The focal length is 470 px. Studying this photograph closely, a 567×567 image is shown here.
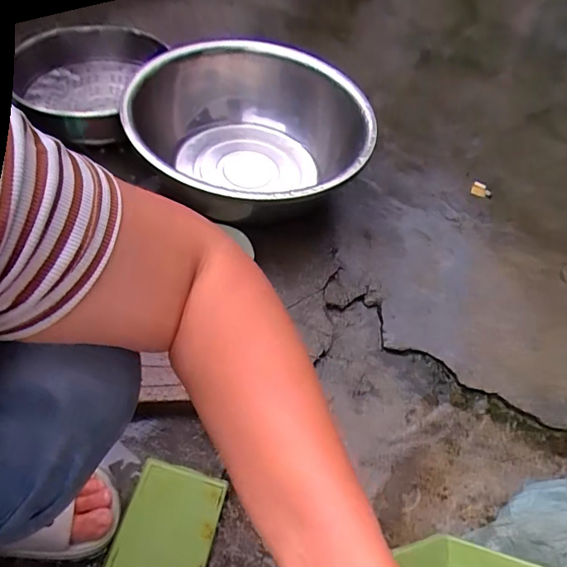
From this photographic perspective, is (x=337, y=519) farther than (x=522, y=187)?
No

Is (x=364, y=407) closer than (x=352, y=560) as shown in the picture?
No

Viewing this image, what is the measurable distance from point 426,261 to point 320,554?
0.775m

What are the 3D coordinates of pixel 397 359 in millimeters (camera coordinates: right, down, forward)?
(197, 132, 810)

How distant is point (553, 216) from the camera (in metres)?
1.015

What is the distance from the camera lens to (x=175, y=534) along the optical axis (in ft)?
2.011

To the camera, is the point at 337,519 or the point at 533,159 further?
the point at 533,159

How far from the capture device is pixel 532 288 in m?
0.906

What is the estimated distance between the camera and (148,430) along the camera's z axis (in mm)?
695

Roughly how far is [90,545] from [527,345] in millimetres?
745

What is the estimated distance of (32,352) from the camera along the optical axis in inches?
10.92

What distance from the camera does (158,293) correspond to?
0.302 meters

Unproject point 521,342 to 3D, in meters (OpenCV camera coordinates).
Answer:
(0.420, 0.104, 0.827)

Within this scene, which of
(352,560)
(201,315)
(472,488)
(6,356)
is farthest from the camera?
(472,488)

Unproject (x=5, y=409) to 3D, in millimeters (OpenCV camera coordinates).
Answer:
(-163, 74, 274)

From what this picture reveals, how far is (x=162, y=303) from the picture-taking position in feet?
1.001

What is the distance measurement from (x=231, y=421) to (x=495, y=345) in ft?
2.207

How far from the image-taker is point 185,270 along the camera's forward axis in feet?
1.040

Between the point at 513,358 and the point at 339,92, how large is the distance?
0.595 meters

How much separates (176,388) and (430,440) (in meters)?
0.402

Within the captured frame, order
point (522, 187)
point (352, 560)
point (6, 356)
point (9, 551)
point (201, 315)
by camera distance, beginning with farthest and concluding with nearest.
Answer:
point (522, 187) > point (9, 551) > point (201, 315) > point (6, 356) > point (352, 560)

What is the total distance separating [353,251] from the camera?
2.979 ft

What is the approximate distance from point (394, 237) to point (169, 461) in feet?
1.951
